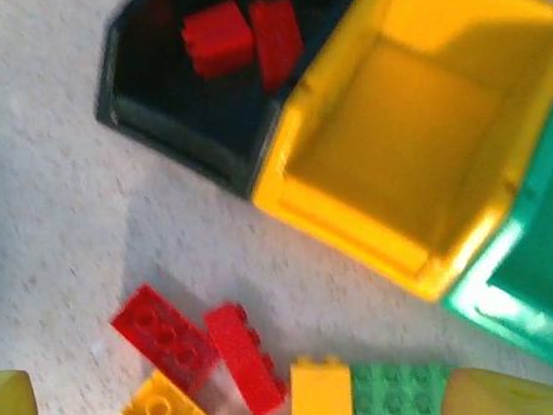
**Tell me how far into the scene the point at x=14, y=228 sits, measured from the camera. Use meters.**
0.320 m

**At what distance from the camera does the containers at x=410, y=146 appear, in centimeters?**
34.4 cm

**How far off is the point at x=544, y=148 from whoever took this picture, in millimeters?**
261 mm

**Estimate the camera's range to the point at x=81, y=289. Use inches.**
12.1 in

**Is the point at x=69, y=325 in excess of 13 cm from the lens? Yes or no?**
yes

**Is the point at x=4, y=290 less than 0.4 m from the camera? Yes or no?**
yes

